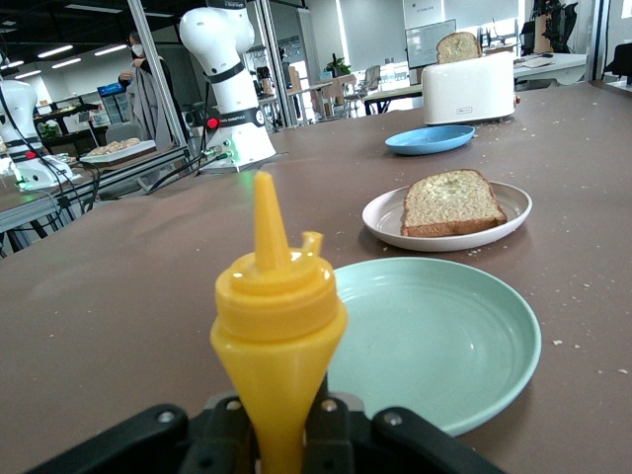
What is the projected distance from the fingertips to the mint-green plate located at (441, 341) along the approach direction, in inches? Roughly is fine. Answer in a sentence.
In the pointing direction, the distance still to close between the jaws and the mint-green plate located at (441, 341) is 5 inches.

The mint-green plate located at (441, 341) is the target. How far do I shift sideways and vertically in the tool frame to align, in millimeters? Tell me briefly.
You'd move 104 millimeters right and 31 millimeters down.

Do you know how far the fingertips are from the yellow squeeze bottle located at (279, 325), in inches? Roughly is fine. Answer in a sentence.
Measured at the fingertips, my distance to the yellow squeeze bottle located at (279, 325) is 3 inches.

